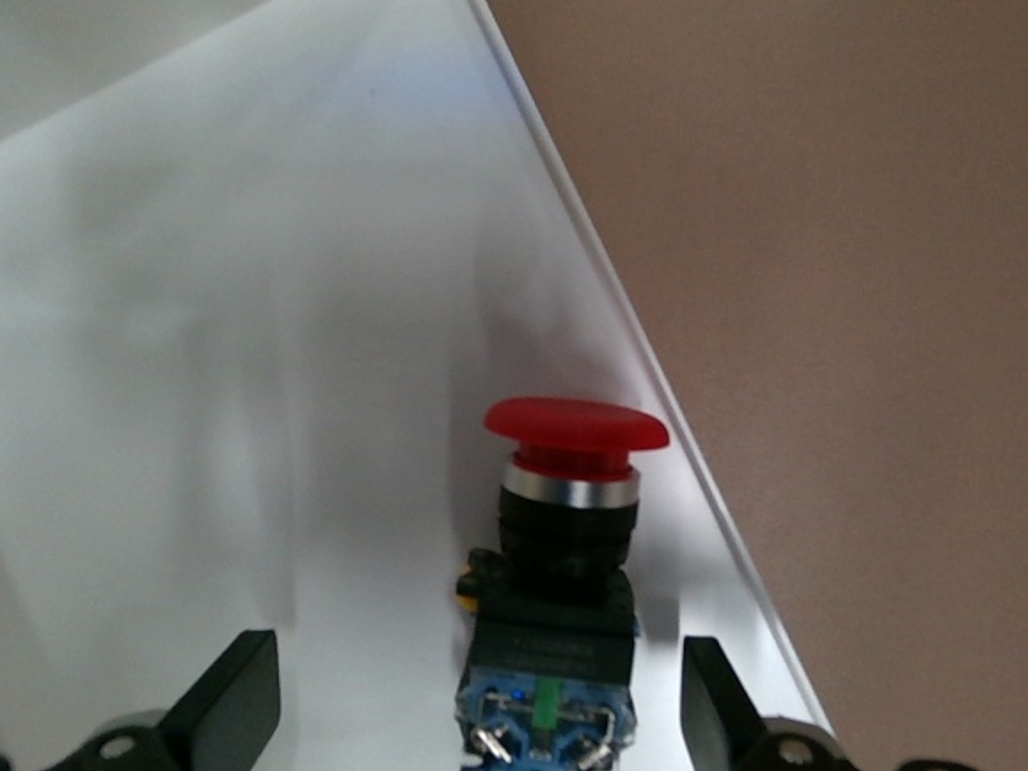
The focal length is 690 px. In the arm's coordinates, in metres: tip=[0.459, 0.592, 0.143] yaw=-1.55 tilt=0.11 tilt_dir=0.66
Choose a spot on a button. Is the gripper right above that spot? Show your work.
Button: pixel (556, 587)
Going straight down, the gripper lands at: (486, 652)
Offset right in the image ~ 0.017 m
Offset up in the image ~ 0.020 m
Image right, in the arm's axes = (cos(yaw), sin(yaw)) = (cos(-1.55), sin(-1.55)) = (0.021, -1.000)
Image up, in the arm's axes = (-sin(yaw), cos(yaw)) = (1.000, 0.021)
Move = offset right * image right + offset up * image up = 0.017 * (0.021, -1.000) + 0.020 * (1.000, 0.021) = (0.020, -0.017) m
Target = tip + move = (0.459, 0.592) + (0.020, -0.017) = (0.479, 0.575) m
Distance to move = sqrt(0.020**2 + (-0.017)**2) = 0.026 m
Lined up (within 0.02 m)? 0.026 >= 0.02, so no
